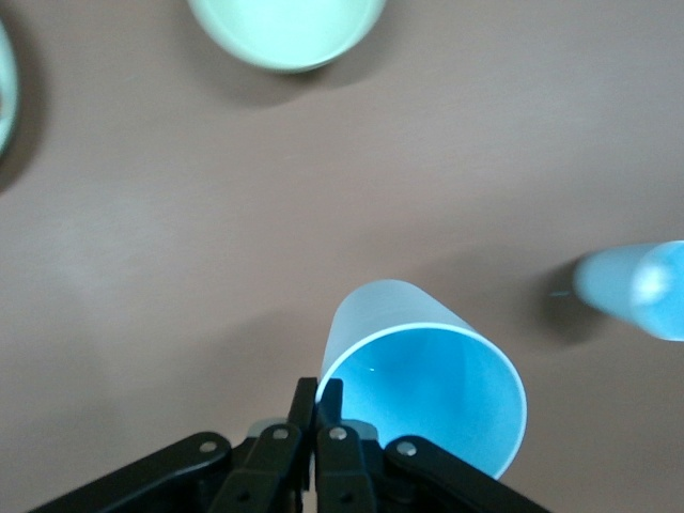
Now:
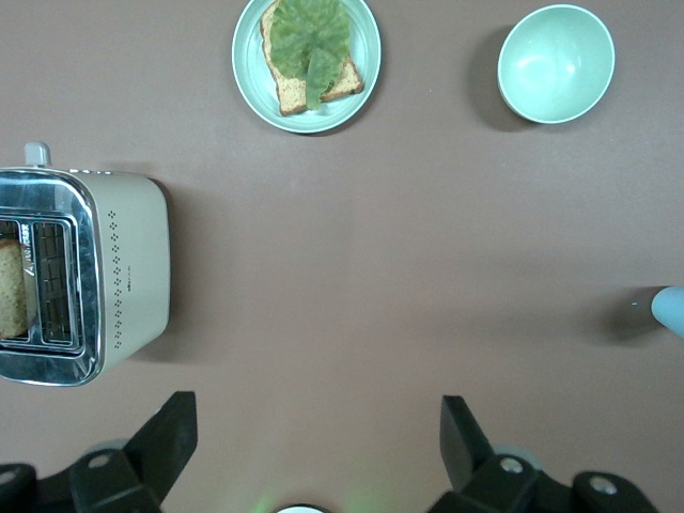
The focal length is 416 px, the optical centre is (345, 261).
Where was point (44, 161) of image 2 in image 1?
out of view
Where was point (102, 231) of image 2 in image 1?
out of view
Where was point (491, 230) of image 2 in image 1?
[312, 261]
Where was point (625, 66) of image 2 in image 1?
out of view
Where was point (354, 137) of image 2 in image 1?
[35, 190]
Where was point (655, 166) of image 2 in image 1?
[507, 90]
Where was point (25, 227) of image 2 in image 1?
out of view
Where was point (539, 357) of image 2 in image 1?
hidden
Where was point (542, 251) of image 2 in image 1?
[401, 266]
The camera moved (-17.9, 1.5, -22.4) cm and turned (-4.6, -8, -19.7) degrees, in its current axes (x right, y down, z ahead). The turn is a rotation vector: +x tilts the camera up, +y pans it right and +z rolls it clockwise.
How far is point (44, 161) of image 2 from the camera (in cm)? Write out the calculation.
In image 1: out of view, so can't triangulate
Estimated depth ≈ 48.9 cm
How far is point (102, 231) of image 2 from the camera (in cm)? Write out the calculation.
In image 1: out of view, so can't triangulate
Estimated depth ≈ 46.1 cm
